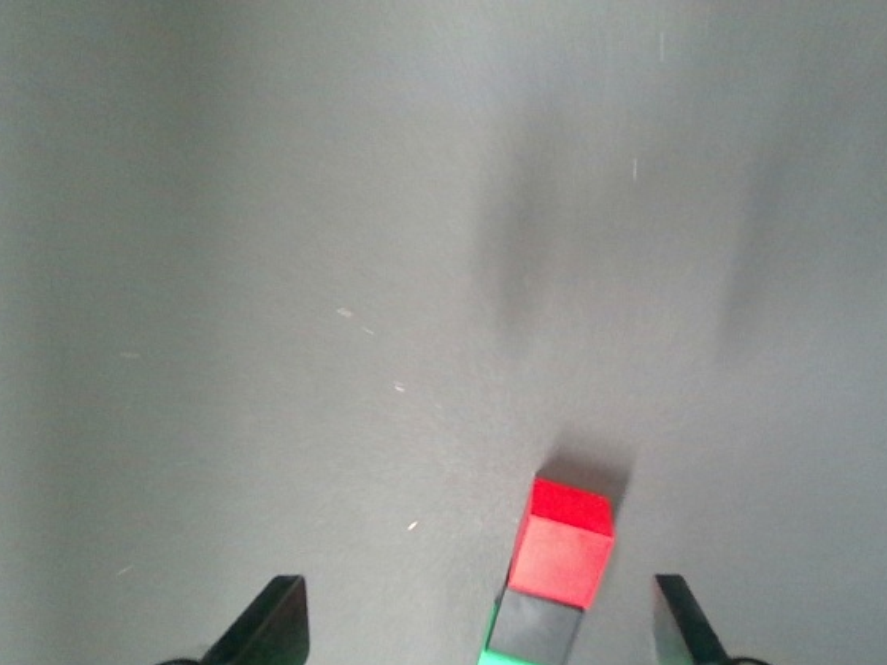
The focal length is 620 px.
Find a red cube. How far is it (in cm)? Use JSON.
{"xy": [564, 535], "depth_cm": 22.7}
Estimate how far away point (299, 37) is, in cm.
23.6
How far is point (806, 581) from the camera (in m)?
0.27
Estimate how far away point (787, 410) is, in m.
0.25
